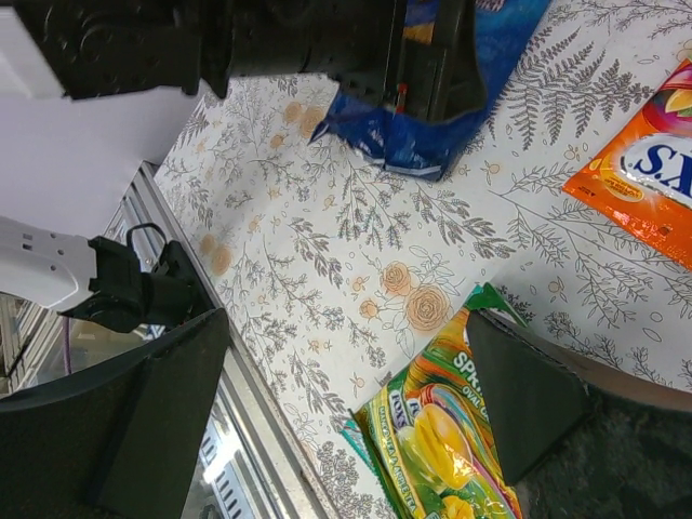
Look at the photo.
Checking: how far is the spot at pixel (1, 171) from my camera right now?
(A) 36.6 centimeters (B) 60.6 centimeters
B
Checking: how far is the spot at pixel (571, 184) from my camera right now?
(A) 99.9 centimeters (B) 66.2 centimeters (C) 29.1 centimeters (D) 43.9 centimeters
C
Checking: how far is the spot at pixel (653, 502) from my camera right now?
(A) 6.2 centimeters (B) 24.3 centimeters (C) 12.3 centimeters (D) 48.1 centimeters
A
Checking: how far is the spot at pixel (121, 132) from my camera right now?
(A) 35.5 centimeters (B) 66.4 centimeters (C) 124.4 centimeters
B
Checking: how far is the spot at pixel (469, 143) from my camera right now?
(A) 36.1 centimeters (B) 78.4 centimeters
A
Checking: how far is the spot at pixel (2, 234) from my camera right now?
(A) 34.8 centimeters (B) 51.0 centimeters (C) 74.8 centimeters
A
